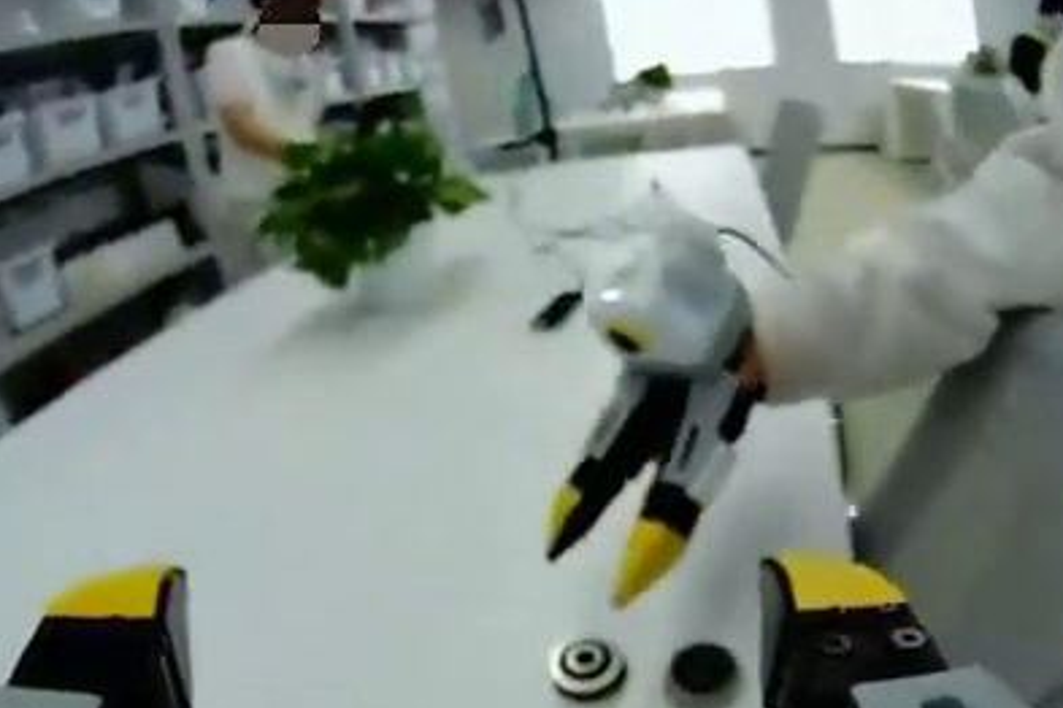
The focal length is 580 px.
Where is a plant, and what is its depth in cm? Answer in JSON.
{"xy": [350, 201], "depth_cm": 81.9}
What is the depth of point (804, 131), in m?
0.972
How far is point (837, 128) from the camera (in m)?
4.202
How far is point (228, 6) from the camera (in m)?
3.086
